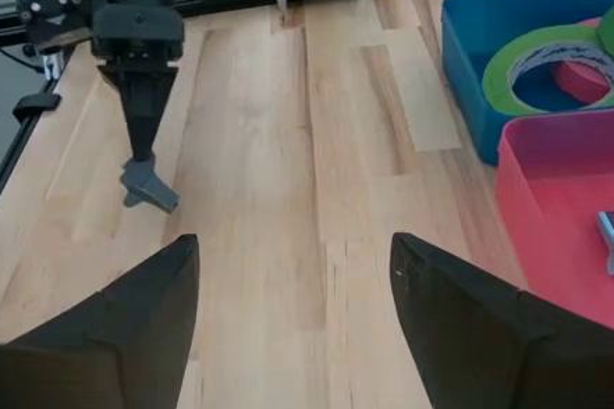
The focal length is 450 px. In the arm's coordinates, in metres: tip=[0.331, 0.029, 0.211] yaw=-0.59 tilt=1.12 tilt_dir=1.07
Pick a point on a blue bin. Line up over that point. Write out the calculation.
Blue bin: at (487, 17)
Going straight down, the gripper lands: below the picture
Gap right in the picture ≈ 0.196 m
Gap up in the picture ≈ 0.368 m
Picture right, in the arm's axes = (cos(yaw), sin(yaw)) = (cos(-0.59), sin(-0.59)) = (0.831, -0.556)
Picture up, in the arm's axes = (-sin(yaw), cos(yaw)) = (0.556, 0.831)
Move = gap right × picture right + gap up × picture up = 0.196 × (0.831, -0.556) + 0.368 × (0.556, 0.831) = (0.367, 0.197) m
New position = tip + move = (0.331, 0.029) + (0.367, 0.197) = (0.698, 0.226) m
Length of the move = √(0.367² + 0.197²) = 0.417 m
Lined up already (within 0.02 m)? 0.417 ≥ 0.02, so no
